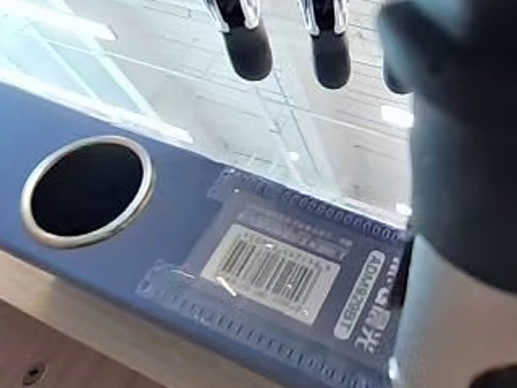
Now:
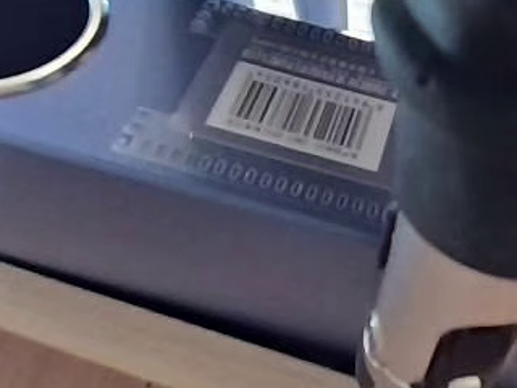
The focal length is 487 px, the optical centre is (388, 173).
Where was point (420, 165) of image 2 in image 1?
on the gripper
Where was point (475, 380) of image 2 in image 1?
on the gripper
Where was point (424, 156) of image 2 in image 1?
on the gripper
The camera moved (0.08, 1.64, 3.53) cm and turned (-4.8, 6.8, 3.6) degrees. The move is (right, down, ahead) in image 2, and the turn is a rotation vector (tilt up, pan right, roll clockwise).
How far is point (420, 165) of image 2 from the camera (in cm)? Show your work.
Same point in image 1: it moves with the camera, so can't triangulate
Depth by eye ≈ 6.2 cm
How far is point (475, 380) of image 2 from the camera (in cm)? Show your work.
Same point in image 1: it moves with the camera, so can't triangulate
Depth by eye ≈ 9.0 cm
